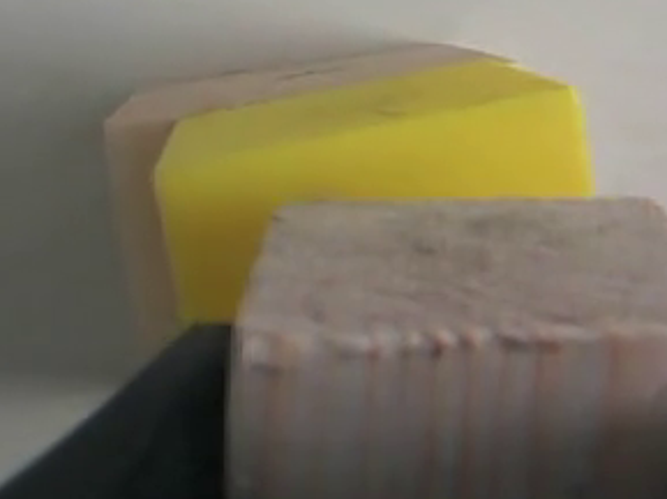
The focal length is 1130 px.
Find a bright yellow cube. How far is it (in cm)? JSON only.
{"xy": [481, 125], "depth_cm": 16.0}
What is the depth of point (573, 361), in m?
0.095
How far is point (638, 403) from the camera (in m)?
0.096
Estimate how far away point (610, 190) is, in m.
0.316
